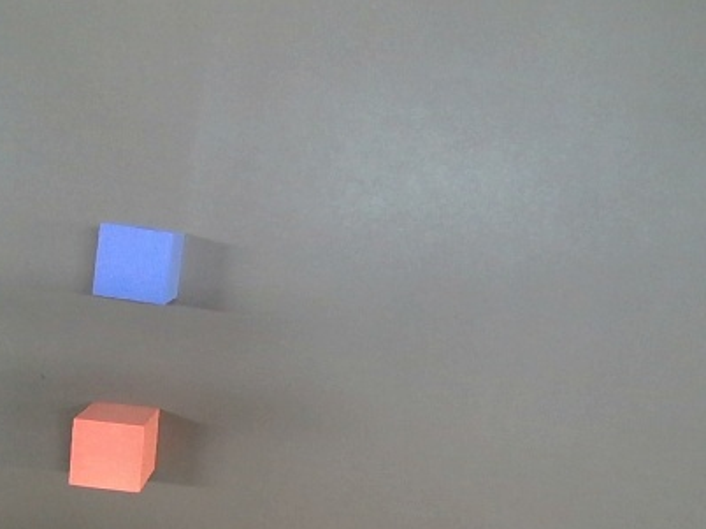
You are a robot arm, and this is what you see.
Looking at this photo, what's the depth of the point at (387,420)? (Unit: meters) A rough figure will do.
About 0.64 m.
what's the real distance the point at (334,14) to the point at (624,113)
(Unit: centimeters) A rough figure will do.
About 27 cm.
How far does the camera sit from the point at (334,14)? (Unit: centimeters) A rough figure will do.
About 61 cm.
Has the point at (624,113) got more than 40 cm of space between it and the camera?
Yes.
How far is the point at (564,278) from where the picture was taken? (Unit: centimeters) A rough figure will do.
About 64 cm.
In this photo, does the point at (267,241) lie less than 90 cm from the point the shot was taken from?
Yes.
